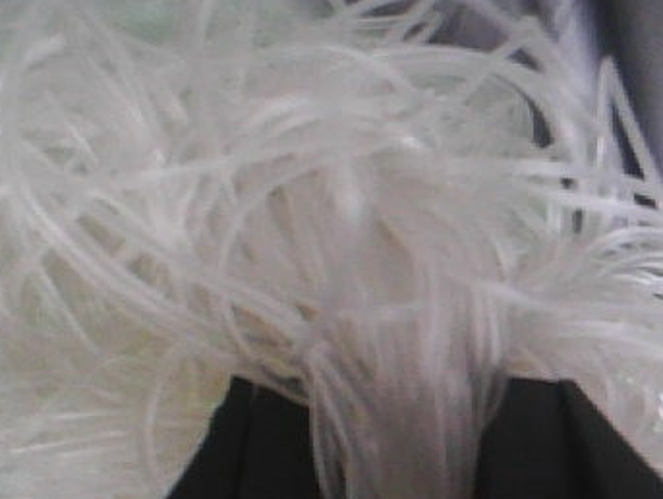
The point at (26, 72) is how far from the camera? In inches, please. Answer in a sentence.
The estimated depth of the point at (26, 72) from the camera is 6.8 inches.

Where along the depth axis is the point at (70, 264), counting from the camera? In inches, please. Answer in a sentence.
The point at (70, 264) has a depth from the camera of 5.8 inches.

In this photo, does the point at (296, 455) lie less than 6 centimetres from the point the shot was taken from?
Nope

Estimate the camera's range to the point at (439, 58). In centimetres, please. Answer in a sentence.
From where the picture was taken, the point at (439, 58) is about 18.7 centimetres away.

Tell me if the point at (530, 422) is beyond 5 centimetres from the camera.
Yep

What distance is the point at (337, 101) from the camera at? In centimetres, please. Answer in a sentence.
The z-distance from the camera to the point at (337, 101) is 15.1 centimetres.

